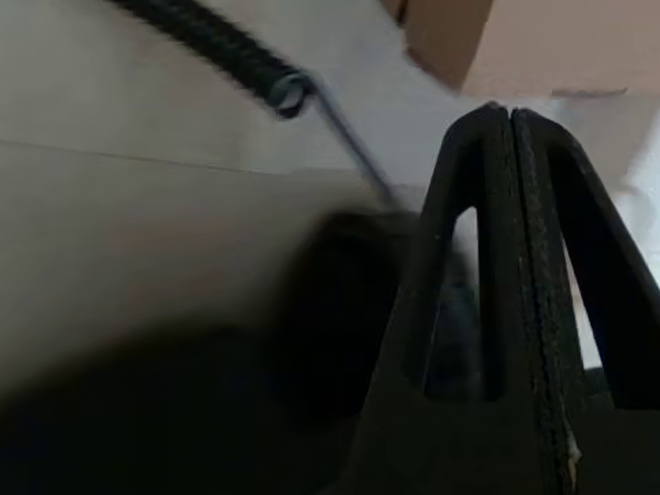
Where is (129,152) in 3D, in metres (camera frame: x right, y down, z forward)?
(-0.111, -0.054, 0.508)

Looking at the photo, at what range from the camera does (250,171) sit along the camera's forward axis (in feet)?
1.828

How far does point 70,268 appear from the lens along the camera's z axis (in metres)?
0.556

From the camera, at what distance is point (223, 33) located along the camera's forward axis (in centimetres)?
38.6

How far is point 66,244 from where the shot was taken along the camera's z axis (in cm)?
53.9

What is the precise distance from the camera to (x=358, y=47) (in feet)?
1.700

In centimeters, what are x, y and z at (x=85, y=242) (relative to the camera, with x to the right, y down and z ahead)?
(-14.3, -0.4, 54.5)

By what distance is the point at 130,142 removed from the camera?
0.504 m

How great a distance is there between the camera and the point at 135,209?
54.3 centimetres

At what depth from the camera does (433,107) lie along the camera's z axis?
58.2 centimetres

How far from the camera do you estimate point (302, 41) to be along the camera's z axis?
1.639 ft

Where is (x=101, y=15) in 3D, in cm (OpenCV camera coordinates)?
(-11.0, -11.3, 43.7)
